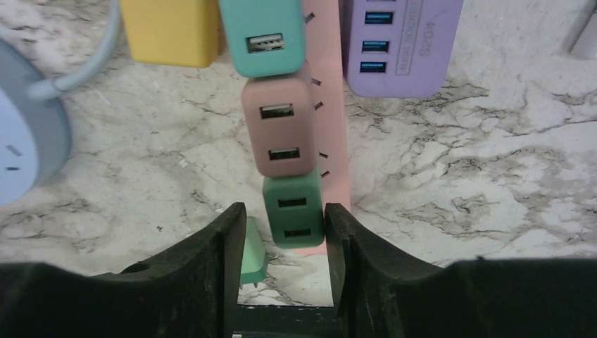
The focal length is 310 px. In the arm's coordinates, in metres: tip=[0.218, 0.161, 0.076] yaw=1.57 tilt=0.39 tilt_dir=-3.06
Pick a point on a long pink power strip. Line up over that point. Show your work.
Long pink power strip: at (336, 163)
Going straight down, the gripper lands at: (286, 208)
Error right in the picture ≈ 0.027 m
Error up in the picture ≈ 0.007 m
Picture right, in the arm's axes = (cos(yaw), sin(yaw)) = (cos(1.57), sin(1.57)) = (0.001, 1.000)
Picture up, in the arm's axes = (-sin(yaw), cos(yaw)) = (-1.000, 0.001)
Move = error right · picture right + error up · picture up = 0.027 · (0.001, 1.000) + 0.007 · (-1.000, 0.001) = (-0.007, 0.027) m
Target = tip + move = (0.218, 0.161) + (-0.007, 0.027) = (0.211, 0.188) m
Length of the move = √((-0.007)² + 0.027²) = 0.028 m
Lined up already (within 0.02 m)? 0.028 ≥ 0.02, so no
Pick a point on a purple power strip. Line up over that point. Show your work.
Purple power strip: at (398, 32)
Going straight down, the gripper lands at: (286, 208)
Error right in the picture ≈ 0.051 m
Error up in the picture ≈ 0.077 m
Picture right, in the arm's axes = (cos(yaw), sin(yaw)) = (cos(1.57), sin(1.57)) = (0.001, 1.000)
Picture up, in the arm's axes = (-sin(yaw), cos(yaw)) = (-1.000, 0.001)
Move = error right · picture right + error up · picture up = 0.051 · (0.001, 1.000) + 0.077 · (-1.000, 0.001) = (-0.077, 0.051) m
Target = tip + move = (0.218, 0.161) + (-0.077, 0.051) = (0.141, 0.212) m
Length of the move = √((-0.077)² + 0.051²) = 0.092 m
Lined up already (within 0.02 m)? 0.092 ≥ 0.02, so no
